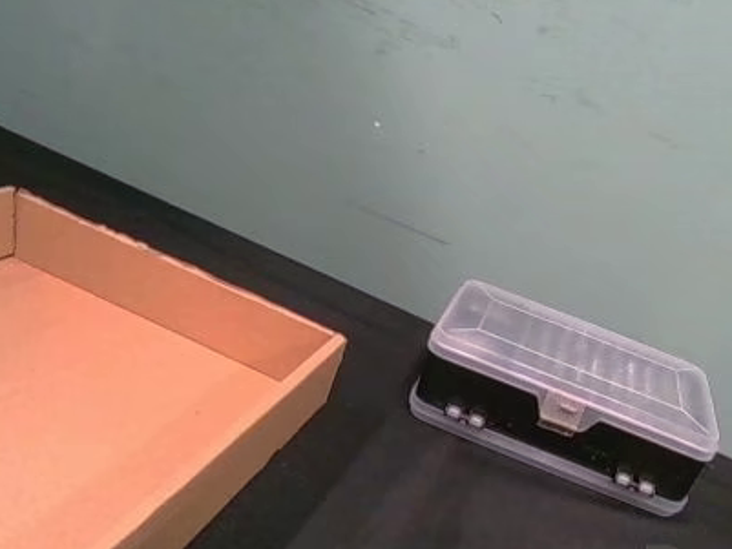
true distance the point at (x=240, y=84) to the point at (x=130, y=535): 0.657 m
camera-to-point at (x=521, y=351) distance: 0.368 m
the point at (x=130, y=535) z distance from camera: 0.216 m
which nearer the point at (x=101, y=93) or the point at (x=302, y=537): The point at (x=302, y=537)
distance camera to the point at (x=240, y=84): 0.807 m
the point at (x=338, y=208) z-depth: 0.799 m
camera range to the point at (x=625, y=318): 0.692 m
